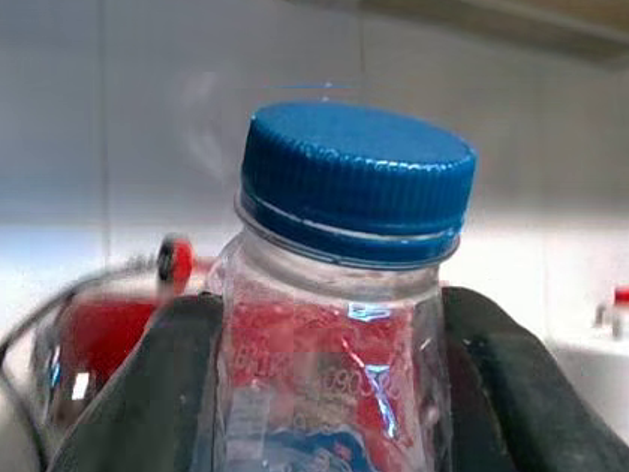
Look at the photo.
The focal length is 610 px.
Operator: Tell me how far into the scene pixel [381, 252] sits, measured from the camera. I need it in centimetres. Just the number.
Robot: 7.1
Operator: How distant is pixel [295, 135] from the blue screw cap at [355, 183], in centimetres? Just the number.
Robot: 1.0
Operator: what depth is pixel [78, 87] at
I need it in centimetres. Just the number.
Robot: 43.3
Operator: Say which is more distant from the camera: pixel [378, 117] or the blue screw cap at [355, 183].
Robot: pixel [378, 117]
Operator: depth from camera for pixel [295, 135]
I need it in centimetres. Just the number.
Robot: 7.1
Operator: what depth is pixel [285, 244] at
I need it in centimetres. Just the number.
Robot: 7.4
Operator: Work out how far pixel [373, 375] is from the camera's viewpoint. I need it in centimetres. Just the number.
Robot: 7.5
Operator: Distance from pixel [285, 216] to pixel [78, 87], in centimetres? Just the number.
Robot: 41.2
